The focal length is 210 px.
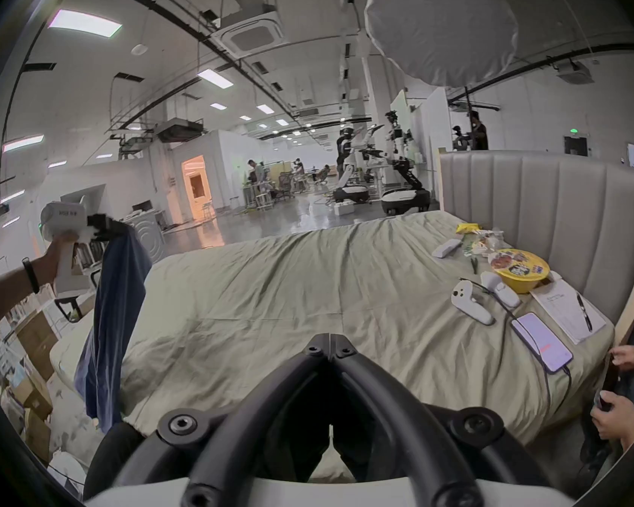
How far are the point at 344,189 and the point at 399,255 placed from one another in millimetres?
3585

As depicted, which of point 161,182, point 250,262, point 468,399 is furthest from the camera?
point 161,182

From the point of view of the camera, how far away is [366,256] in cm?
77.8

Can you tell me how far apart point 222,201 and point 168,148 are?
3.15 meters

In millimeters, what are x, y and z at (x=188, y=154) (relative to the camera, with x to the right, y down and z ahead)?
(-4644, -3451, 6260)

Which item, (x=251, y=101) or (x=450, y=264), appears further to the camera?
(x=251, y=101)

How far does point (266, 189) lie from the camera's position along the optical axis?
604.8cm

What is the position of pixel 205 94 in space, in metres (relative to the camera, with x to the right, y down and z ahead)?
(-4.062, -5.531, 5.498)

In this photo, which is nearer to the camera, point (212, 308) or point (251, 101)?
point (212, 308)

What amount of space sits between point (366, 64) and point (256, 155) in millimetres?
4731

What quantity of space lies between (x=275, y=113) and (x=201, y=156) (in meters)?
3.06

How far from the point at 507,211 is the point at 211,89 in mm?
8410

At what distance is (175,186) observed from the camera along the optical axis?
6.60 meters

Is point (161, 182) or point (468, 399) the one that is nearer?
point (468, 399)

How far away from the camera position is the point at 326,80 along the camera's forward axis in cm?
601.6

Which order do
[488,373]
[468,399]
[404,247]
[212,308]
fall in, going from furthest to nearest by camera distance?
[404,247] > [212,308] > [488,373] > [468,399]

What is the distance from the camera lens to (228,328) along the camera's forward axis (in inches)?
20.38

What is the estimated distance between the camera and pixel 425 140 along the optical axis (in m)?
3.02

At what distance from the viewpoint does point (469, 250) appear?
61.9 cm

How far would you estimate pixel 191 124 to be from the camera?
18.203 feet

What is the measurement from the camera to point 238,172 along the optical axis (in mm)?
6989

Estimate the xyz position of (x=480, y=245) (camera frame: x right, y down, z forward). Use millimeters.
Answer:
(541, -22, 571)

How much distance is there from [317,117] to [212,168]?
4138mm
